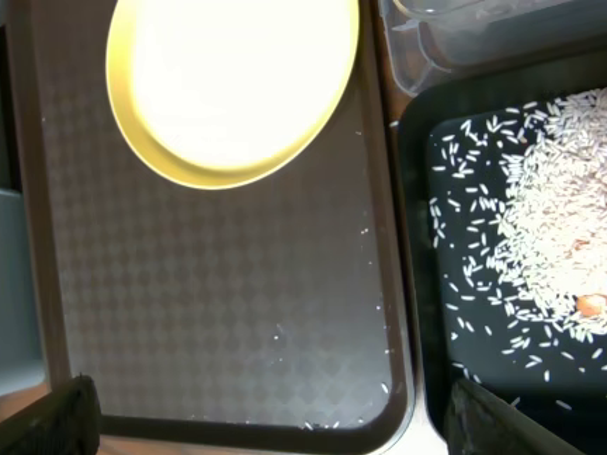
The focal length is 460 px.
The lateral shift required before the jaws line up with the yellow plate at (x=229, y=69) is 2.7 centimetres left.
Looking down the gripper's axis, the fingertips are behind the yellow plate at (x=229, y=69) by 25.9 centimetres.
